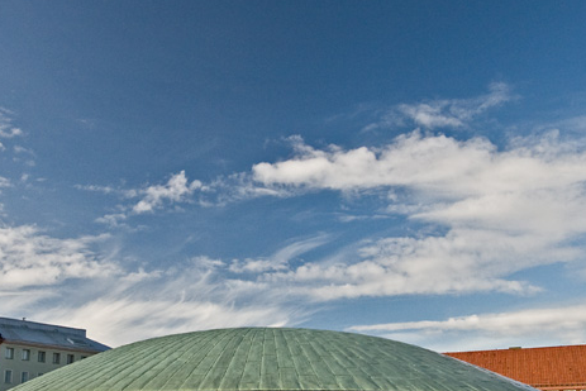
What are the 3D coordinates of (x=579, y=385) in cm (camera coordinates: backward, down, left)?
(-7202, 1893, -2825)

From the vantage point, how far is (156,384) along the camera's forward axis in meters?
18.6

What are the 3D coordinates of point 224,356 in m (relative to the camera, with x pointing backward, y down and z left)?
(-21.03, 4.79, 2.03)

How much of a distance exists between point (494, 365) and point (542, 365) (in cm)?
497

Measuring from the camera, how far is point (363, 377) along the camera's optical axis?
19311 mm

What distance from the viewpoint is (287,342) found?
23238 mm

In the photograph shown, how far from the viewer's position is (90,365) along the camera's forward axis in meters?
23.6

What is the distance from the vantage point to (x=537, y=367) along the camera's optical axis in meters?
75.1

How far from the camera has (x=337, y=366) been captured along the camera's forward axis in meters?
20.3

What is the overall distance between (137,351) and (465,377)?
35.2ft

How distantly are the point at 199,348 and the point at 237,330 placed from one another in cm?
289

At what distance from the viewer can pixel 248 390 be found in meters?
17.7

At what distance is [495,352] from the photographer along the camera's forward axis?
7909 cm

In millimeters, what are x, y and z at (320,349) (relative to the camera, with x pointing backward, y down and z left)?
(-22462, 4876, -868)

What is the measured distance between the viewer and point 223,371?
1930 centimetres

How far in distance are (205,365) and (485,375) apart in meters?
9.36

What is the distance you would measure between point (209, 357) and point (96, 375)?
3492 millimetres
